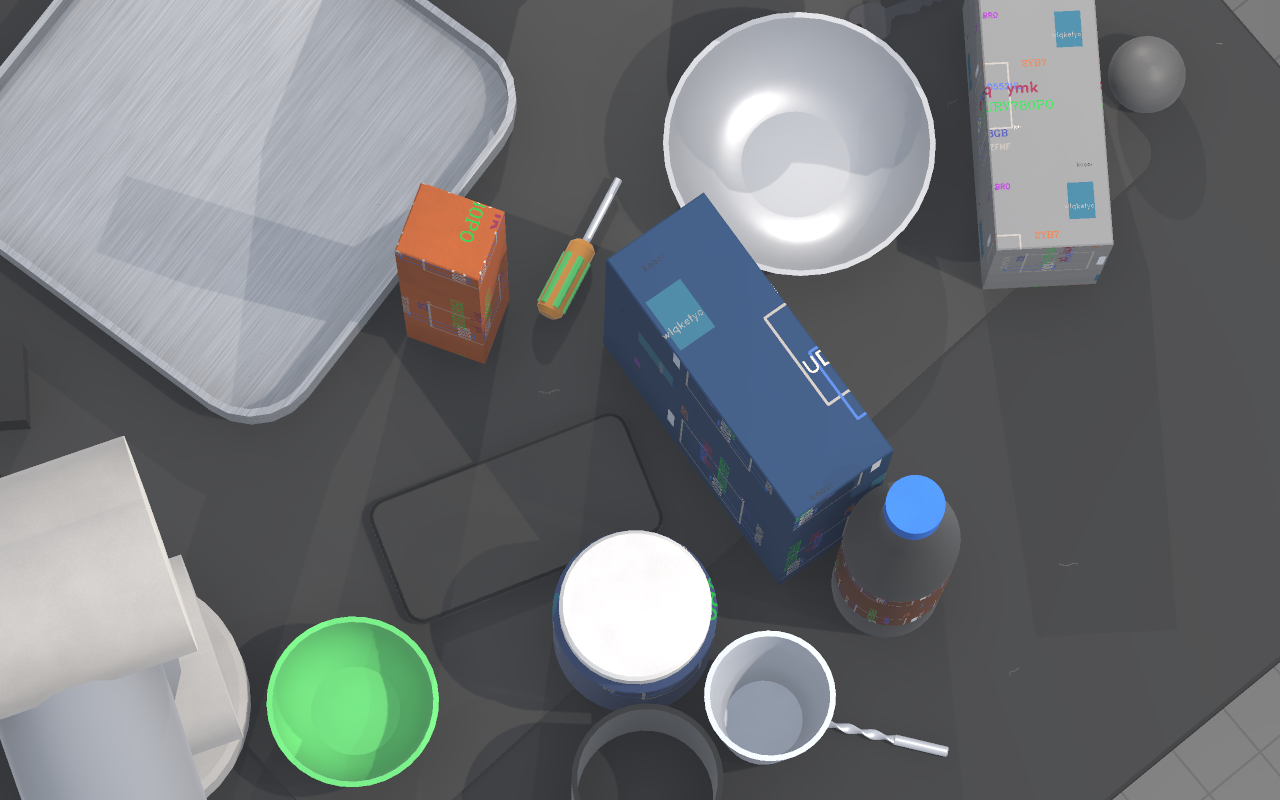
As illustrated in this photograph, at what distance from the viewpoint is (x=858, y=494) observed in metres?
2.519

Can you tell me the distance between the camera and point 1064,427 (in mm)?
2663

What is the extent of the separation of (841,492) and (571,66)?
1.171ft

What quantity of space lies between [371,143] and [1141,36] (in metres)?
0.436

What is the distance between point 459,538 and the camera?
2.635 metres

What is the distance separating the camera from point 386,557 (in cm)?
263.3

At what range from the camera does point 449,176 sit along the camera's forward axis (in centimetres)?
268.3

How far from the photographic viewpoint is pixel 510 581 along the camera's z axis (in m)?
2.631

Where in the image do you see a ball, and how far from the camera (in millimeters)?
[1146,74], 2660 millimeters

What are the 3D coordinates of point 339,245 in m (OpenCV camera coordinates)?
(-0.166, -0.086, 2.674)

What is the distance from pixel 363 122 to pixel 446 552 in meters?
0.249

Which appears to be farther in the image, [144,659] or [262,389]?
[262,389]

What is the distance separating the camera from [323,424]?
2656mm

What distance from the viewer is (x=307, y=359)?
2660mm

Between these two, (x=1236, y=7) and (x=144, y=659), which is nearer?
(x=144, y=659)

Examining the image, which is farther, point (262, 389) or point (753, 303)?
point (262, 389)

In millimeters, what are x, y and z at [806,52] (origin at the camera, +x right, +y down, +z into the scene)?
(92, -193, 2679)

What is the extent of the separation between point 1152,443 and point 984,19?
0.254 m

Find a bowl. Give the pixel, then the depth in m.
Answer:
(352, 701), 2.620 m
